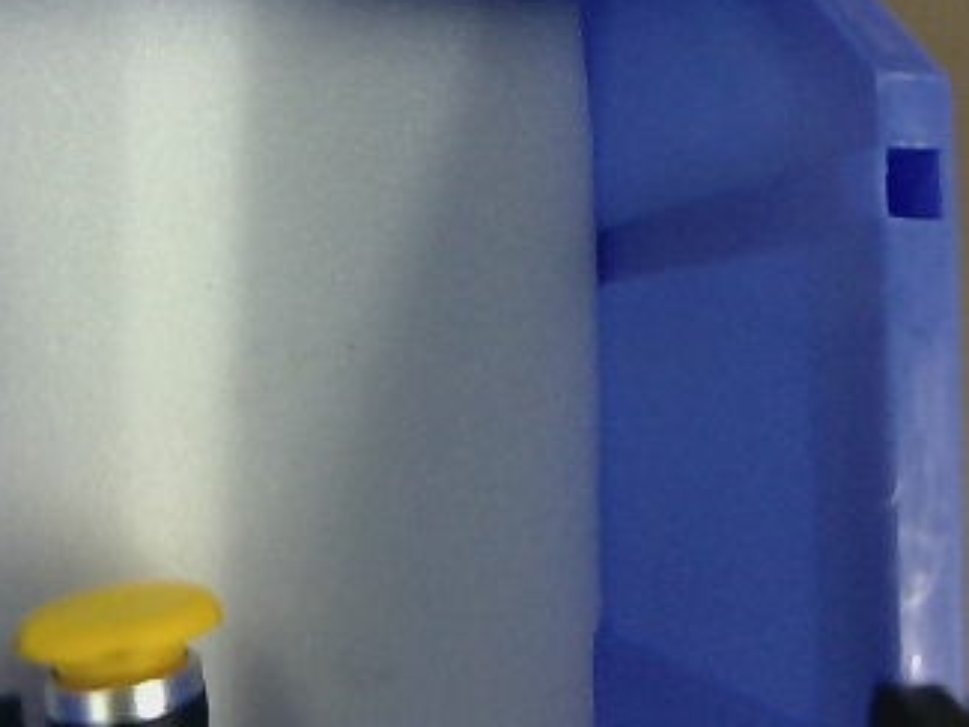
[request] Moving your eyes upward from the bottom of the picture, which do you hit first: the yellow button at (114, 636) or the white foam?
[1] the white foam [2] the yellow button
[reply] [2] the yellow button
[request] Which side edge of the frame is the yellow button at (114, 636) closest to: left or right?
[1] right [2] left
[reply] [2] left
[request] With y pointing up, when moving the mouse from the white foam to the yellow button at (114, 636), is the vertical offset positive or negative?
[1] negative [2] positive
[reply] [1] negative
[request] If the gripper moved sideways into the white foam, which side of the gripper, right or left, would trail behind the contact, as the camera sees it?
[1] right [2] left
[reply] [1] right
